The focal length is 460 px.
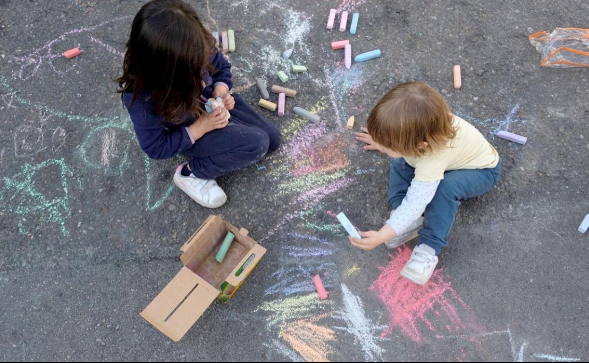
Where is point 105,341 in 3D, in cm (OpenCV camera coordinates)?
(-109, 92, 262)

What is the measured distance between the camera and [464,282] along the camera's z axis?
268 centimetres

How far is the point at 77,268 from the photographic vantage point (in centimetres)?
281

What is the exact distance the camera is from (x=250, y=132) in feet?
9.27

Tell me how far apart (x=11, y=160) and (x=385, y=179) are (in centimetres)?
258

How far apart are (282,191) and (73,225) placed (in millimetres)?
1357

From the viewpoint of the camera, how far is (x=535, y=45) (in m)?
3.43

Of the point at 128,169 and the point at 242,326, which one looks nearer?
the point at 242,326

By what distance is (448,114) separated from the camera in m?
2.29

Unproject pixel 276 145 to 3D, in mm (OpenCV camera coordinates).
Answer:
(-123, -240, 3082)

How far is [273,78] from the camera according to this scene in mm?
3430

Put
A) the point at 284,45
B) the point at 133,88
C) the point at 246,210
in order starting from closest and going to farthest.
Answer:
the point at 133,88 < the point at 246,210 < the point at 284,45

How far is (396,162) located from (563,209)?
1095 millimetres

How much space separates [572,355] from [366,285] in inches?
45.1

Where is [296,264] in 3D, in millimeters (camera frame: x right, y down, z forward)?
(13, 503, 2760)

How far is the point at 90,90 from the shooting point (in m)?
3.41

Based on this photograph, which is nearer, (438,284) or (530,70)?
(438,284)

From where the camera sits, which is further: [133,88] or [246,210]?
[246,210]

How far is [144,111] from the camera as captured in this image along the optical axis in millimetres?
2430

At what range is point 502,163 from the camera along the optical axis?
299 cm

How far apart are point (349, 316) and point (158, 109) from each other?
5.10 feet

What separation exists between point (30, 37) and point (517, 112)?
3792mm

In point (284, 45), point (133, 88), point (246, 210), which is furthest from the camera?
point (284, 45)
